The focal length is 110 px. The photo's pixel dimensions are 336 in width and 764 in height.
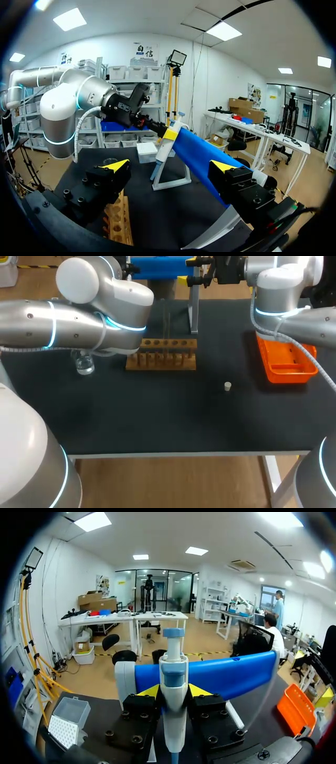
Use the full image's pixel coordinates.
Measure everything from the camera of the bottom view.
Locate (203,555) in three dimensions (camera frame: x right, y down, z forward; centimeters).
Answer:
(100.0, -294.7, 274.4)

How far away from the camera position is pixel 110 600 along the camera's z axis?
2.581 meters

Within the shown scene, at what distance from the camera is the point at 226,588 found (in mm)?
4001

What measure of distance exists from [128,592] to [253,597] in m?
6.494

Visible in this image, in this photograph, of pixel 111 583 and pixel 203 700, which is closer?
pixel 203 700

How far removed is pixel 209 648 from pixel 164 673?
2.428 meters

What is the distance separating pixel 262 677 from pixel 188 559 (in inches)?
190.99

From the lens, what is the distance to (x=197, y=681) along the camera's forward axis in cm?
12.3

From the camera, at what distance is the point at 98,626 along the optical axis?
2462 millimetres

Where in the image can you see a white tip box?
(67, 722)

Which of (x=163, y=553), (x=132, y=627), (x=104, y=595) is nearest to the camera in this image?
(x=132, y=627)

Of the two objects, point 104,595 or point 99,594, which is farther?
point 104,595

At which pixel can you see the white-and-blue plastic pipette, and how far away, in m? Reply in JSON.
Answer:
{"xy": [173, 685], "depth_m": 0.089}

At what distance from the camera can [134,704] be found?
7.0 centimetres

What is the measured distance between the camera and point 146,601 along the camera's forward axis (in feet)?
9.017

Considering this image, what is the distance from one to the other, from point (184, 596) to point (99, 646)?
476.1 cm

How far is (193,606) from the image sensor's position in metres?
5.746

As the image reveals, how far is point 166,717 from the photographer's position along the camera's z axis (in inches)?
3.76

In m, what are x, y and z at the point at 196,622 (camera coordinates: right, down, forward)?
(0.896, -0.779, 4.192)
